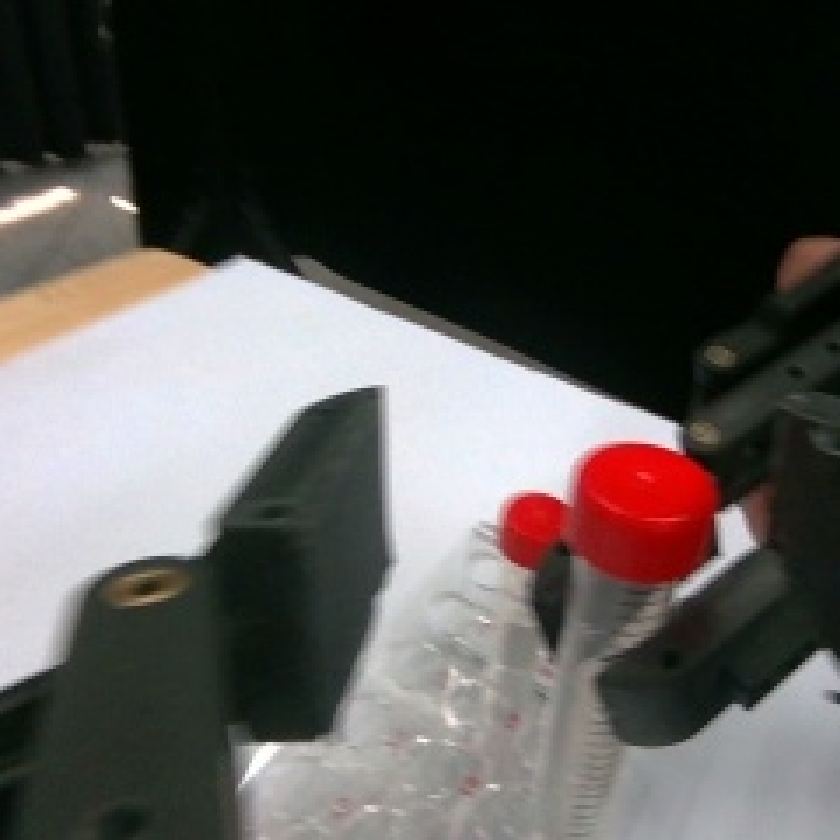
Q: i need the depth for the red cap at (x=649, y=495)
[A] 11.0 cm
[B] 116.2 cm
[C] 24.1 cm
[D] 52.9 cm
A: A
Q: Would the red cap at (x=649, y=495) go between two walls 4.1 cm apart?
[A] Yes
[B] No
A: A
